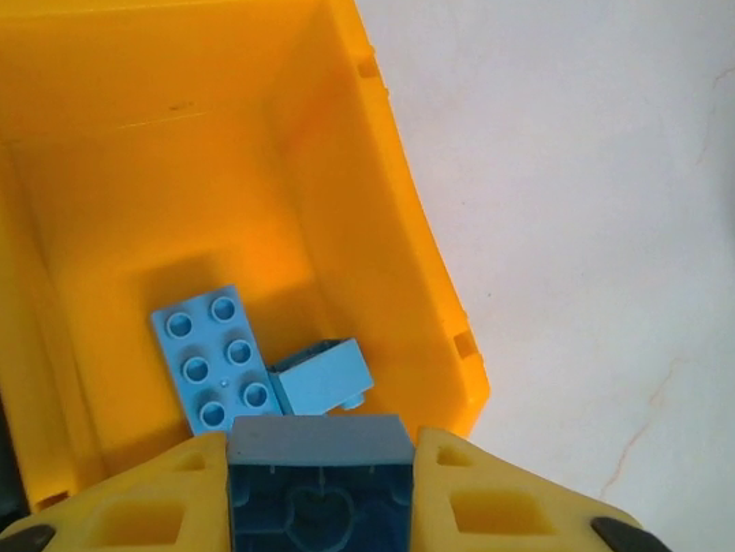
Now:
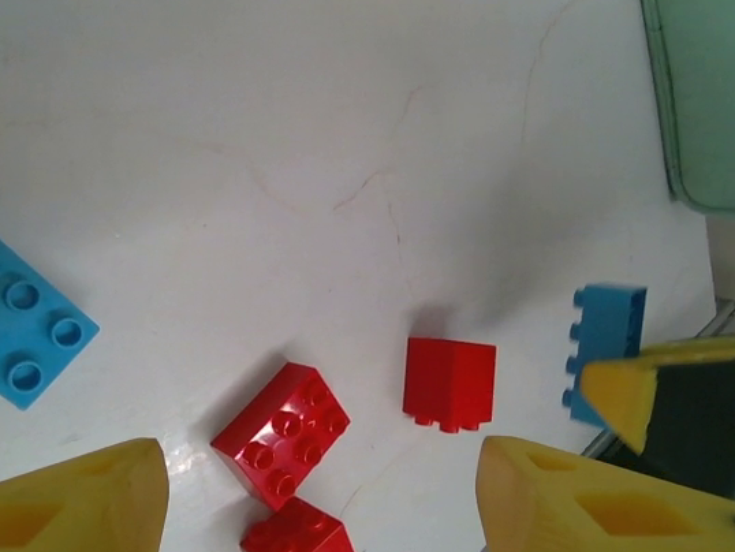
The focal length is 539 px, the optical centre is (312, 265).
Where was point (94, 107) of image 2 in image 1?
out of view
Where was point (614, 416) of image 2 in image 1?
out of view
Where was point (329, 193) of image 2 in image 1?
out of view
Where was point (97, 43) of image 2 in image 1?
out of view
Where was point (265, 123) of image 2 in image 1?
out of view
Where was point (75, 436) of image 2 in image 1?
out of view
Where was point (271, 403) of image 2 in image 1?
out of view
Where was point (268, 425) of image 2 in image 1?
out of view
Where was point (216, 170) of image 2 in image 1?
out of view
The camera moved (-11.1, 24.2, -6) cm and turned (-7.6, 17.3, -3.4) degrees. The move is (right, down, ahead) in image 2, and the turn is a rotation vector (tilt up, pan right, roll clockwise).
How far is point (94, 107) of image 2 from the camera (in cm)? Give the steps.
Same point in image 1: out of view, so can't triangulate
Estimated depth ≈ 18.4 cm
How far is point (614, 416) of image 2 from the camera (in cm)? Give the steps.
Same point in image 1: out of view, so can't triangulate
Estimated depth ≈ 22.1 cm
